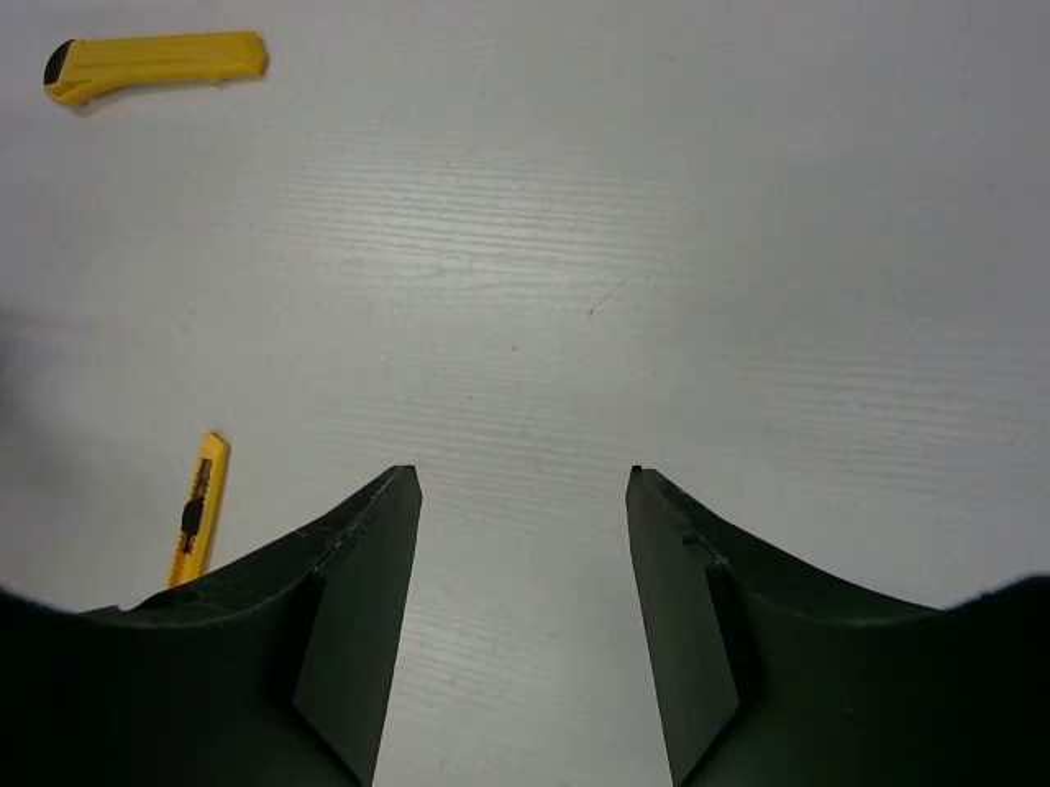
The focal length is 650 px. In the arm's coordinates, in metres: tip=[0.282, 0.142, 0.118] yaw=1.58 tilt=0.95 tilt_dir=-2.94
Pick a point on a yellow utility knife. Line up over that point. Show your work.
Yellow utility knife: pixel (86, 69)
Going straight down, the gripper lands at: (599, 460)
Error right in the image ≈ -0.260 m
Error up in the image ≈ 0.200 m
Image right, in the arm's axes = (cos(yaw), sin(yaw)) = (cos(1.58), sin(1.58)) = (-0.009, 1.000)
Image up, in the arm's axes = (-sin(yaw), cos(yaw)) = (-1.000, -0.009)
Move = error right × image right + error up × image up = -0.260 × (-0.009, 1.000) + 0.200 × (-1.000, -0.009) = (-0.198, -0.262) m
Target = tip + move = (0.282, 0.142) + (-0.198, -0.262) = (0.084, -0.120) m
Length of the move = √((-0.198)² + (-0.262)²) = 0.328 m
Lined up before moving (within 0.02 m)? 0.328 ≥ 0.02, so no
